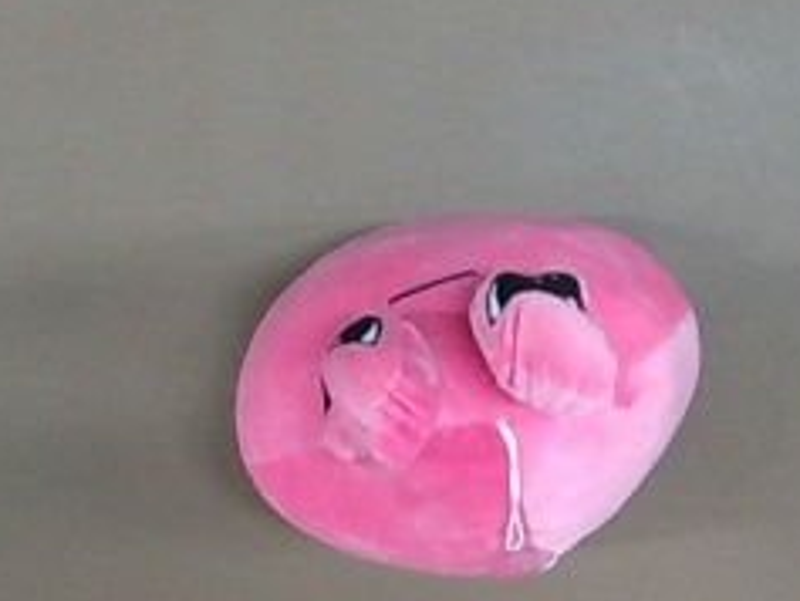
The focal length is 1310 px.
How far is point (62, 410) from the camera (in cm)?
61.2
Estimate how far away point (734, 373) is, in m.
0.62
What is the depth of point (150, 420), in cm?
61.3
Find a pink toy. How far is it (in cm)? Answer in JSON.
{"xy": [467, 386], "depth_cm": 45.6}
